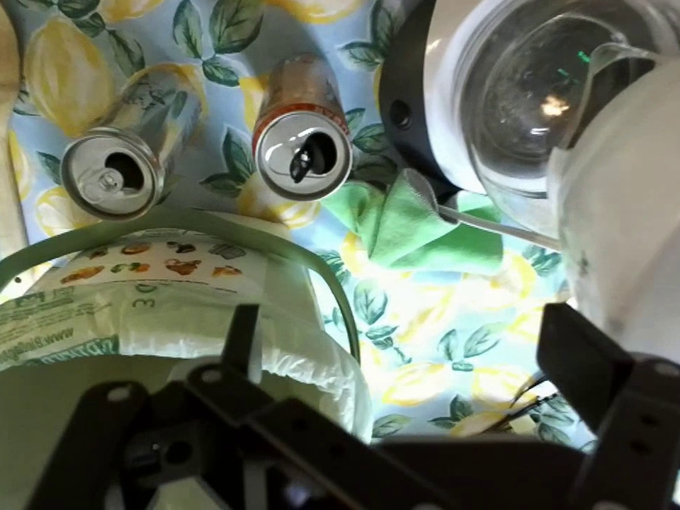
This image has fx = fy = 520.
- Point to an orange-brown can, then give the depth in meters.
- (302, 127), 0.284 m
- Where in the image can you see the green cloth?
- (416, 227)
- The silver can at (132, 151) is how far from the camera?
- 0.287 m
